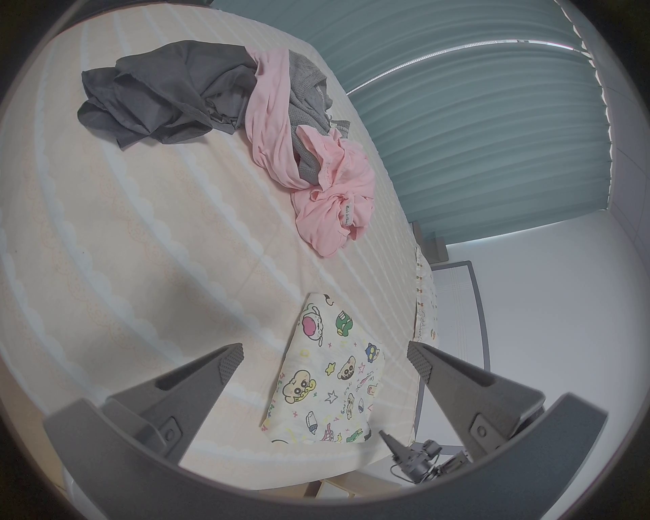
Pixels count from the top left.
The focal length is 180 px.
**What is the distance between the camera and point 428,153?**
43.3 inches

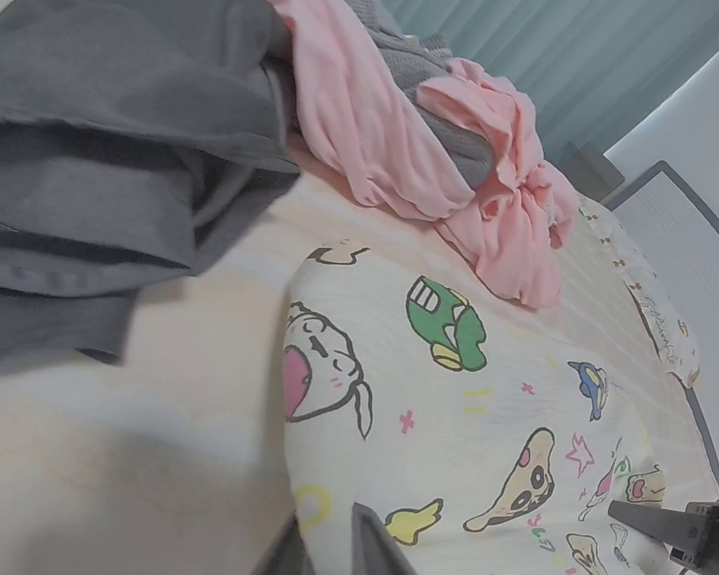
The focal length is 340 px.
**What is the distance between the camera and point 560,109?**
56.9 inches

